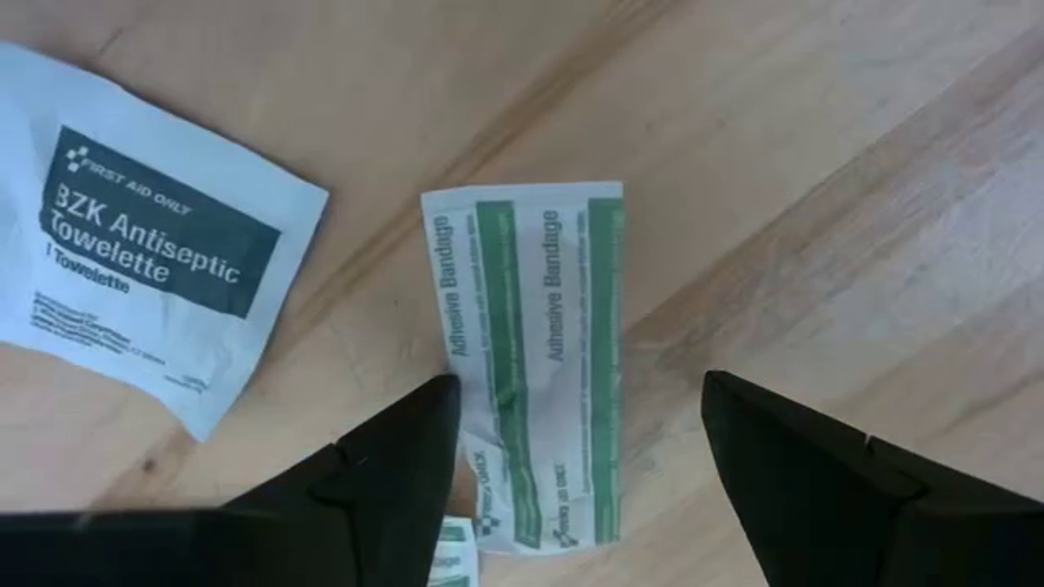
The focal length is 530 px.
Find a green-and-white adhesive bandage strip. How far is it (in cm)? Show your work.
Pixel: (539, 341)
Edge pixels: (457, 372), (619, 367)
Apparent size = √((619 - 457)² + (372 - 367)²) = 162 px
Physical size ≈ 3.2 cm
Distance = focal length · physical size / apparent size = 530 · 3.2 / 162 = 10.5 cm
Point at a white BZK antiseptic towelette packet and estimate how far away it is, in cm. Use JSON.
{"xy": [141, 245], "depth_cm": 8.8}
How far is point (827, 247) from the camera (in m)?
0.096
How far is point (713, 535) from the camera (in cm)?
12.5
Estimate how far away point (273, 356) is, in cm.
9.9
